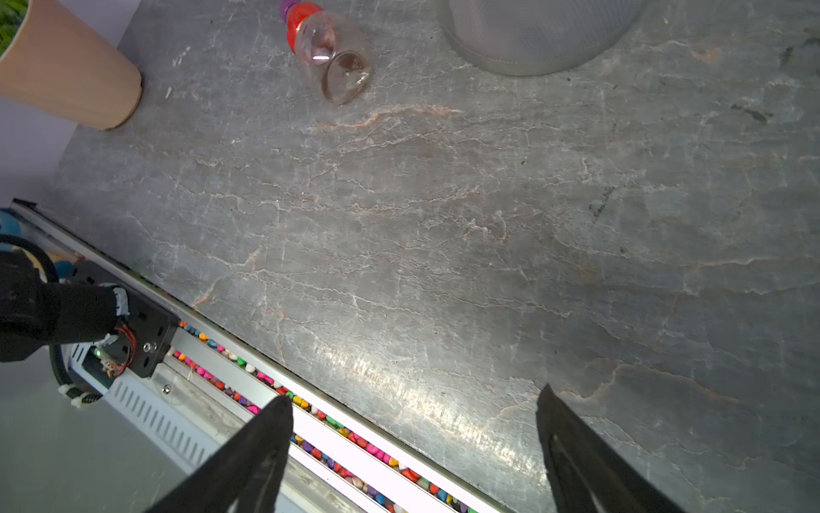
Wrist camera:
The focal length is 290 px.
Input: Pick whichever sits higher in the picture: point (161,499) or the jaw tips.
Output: The jaw tips.
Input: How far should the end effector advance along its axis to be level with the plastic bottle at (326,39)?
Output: Roughly 12.6 in.
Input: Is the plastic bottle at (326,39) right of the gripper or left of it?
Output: Left.
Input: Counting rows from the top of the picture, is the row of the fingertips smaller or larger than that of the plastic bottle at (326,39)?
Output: Larger.
